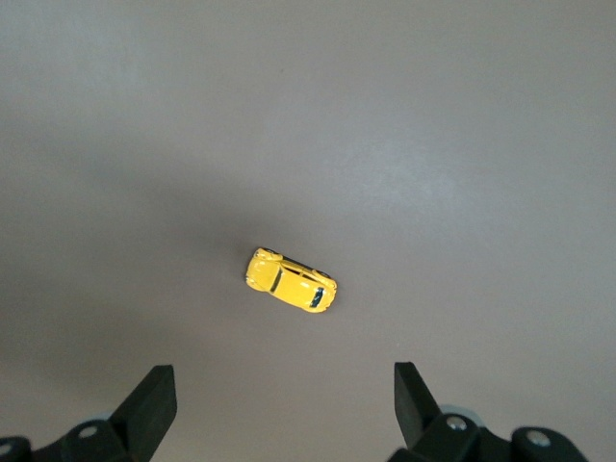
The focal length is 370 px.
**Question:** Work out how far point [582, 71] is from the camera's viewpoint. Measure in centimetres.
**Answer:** Around 40.4 centimetres

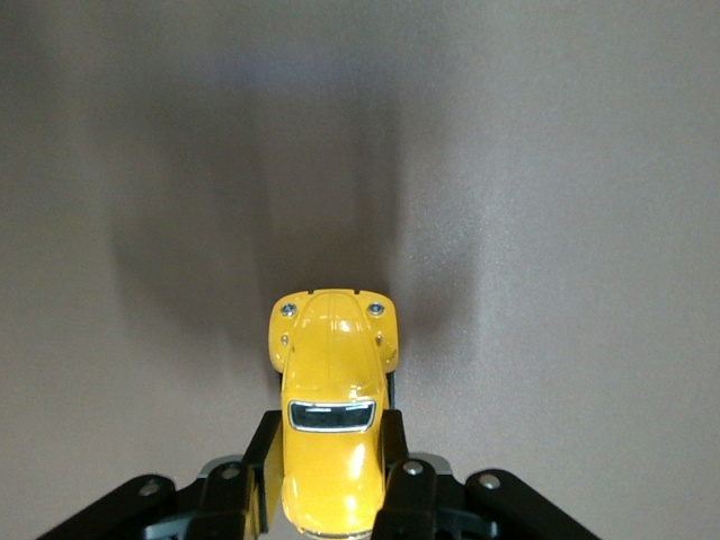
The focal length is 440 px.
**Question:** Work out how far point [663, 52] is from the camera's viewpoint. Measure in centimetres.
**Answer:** Around 14.5 centimetres

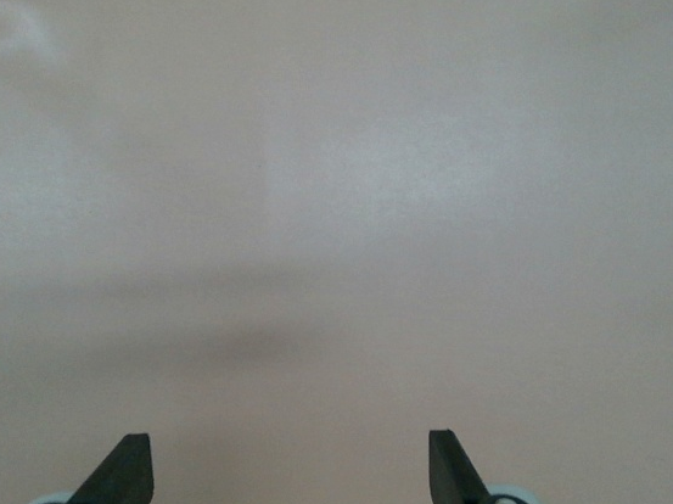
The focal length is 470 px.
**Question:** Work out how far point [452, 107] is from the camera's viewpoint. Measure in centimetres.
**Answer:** Around 63.1 centimetres

